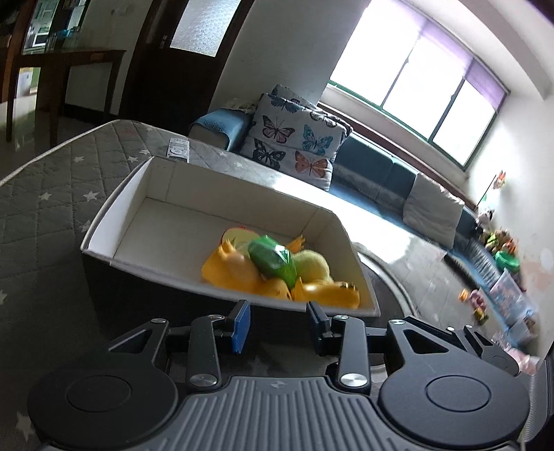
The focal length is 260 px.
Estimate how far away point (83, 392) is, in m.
0.04
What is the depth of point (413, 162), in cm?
217.3
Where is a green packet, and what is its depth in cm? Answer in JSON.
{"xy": [272, 257], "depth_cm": 23.5}
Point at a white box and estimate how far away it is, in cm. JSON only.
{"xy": [162, 223], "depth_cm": 30.5}
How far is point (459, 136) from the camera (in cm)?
228.8
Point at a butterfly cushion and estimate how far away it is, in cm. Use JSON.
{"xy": [289, 138], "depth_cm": 152.7}
